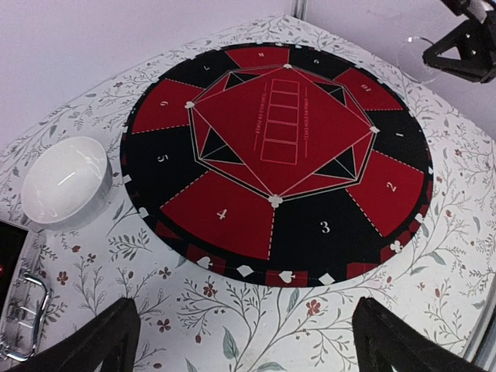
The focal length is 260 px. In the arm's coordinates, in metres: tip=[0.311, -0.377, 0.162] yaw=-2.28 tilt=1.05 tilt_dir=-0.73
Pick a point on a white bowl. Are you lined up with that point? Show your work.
White bowl: pixel (66, 178)
Spot straight below the gripper: (241, 332)
Error right in the picture ≈ -0.220 m
Error up in the picture ≈ 0.152 m
Picture right, in the arm's axes = (cos(yaw), sin(yaw)) = (cos(-2.28), sin(-2.28)) = (-0.651, -0.759)
Picture up, in the arm's axes = (-sin(yaw), cos(yaw)) = (0.759, -0.651)
Move = error right * picture right + error up * picture up = -0.220 * (-0.651, -0.759) + 0.152 * (0.759, -0.651) = (0.259, 0.068) m
Target = tip + move = (0.311, -0.377) + (0.259, 0.068) = (0.570, -0.309) m
Length of the move = sqrt(0.259^2 + 0.068^2) = 0.268 m
Lined up (within 0.02 m)? 0.268 >= 0.02, so no
